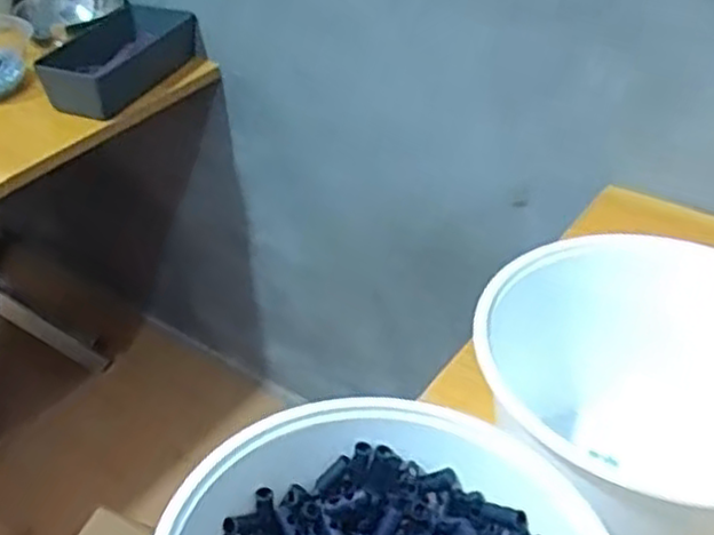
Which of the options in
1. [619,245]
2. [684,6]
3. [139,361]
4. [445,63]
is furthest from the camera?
[139,361]

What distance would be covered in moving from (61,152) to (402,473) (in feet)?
1.784

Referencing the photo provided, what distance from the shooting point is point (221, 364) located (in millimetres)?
1203

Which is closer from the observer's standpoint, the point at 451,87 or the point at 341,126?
the point at 451,87

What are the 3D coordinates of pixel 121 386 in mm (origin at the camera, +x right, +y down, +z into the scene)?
(-356, 182, 1199)

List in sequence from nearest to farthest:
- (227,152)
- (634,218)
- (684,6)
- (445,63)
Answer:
(684,6), (634,218), (445,63), (227,152)

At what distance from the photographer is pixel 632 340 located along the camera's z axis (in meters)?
0.456

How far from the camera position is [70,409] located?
117.0 cm

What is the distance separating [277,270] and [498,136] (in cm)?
39.9

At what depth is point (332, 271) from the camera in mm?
992

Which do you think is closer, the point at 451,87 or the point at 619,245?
the point at 619,245

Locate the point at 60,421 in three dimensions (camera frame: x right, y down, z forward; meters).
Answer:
(-0.438, 0.228, 1.158)

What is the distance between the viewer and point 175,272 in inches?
47.70

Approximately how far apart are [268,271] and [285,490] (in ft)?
2.332

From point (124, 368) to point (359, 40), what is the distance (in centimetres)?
66.6

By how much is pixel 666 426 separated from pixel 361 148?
0.482 m

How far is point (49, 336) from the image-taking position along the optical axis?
3.778 ft

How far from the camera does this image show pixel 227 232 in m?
1.085

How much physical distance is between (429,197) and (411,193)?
2.2 centimetres

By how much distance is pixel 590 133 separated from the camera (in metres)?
0.706

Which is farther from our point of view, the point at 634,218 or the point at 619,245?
the point at 634,218

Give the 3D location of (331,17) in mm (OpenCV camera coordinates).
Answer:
(-26, -247, 805)

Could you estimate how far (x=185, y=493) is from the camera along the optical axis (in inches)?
12.57
